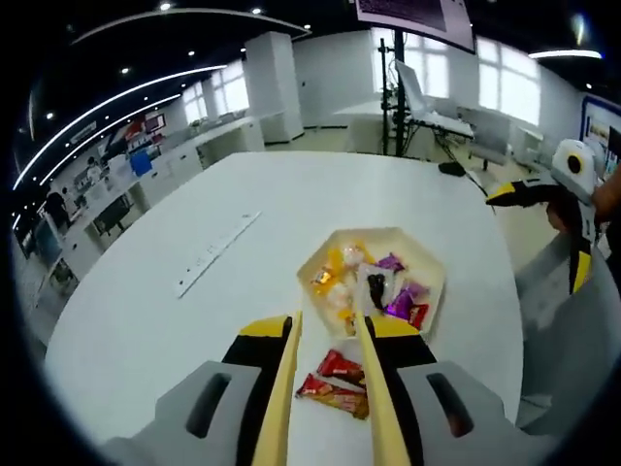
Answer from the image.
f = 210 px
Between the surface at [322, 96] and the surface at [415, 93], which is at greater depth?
The surface at [322, 96]

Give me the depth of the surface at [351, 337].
0.21 m

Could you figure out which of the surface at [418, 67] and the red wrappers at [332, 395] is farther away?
The surface at [418, 67]

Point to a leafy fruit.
Not in the image

